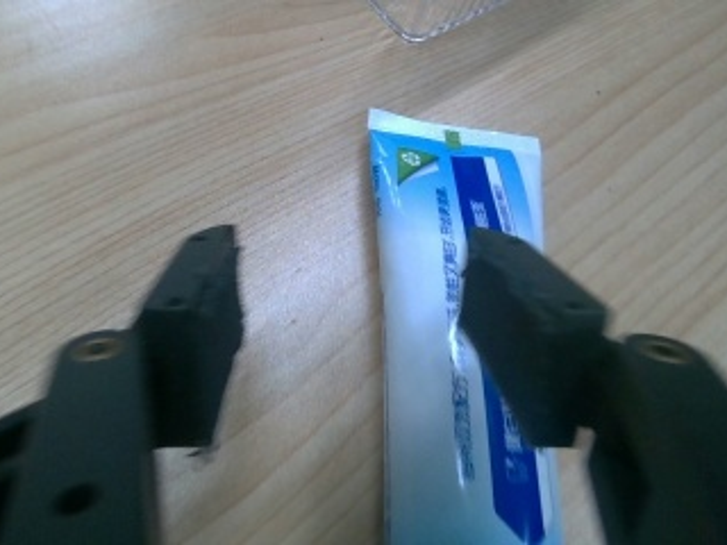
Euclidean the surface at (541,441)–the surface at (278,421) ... 7 cm.
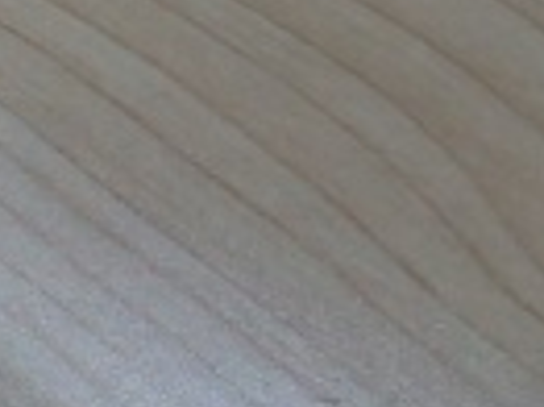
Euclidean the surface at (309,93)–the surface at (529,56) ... 3 cm.
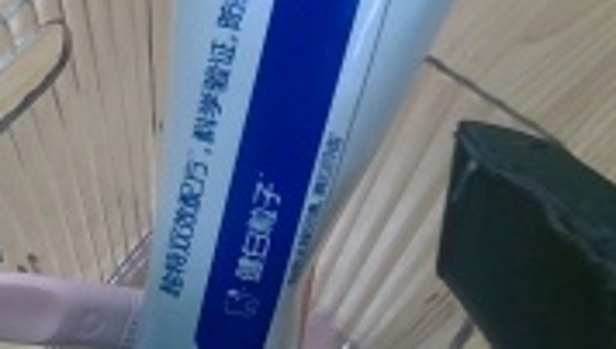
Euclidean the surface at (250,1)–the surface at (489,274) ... 5 cm.
